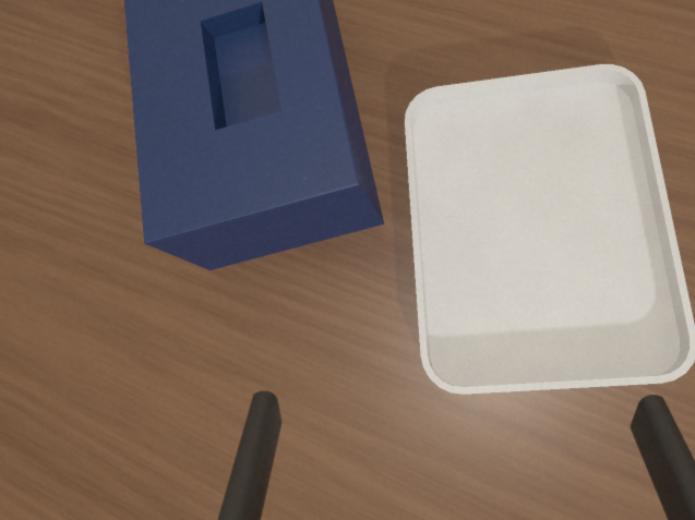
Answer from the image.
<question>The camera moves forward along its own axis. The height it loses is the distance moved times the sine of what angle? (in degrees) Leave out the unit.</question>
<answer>71</answer>
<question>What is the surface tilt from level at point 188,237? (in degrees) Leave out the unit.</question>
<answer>89</answer>
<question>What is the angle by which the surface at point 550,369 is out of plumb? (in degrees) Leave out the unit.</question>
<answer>90</answer>
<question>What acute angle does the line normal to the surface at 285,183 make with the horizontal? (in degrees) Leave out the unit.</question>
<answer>90</answer>
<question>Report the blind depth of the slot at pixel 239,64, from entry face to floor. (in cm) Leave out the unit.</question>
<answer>1</answer>
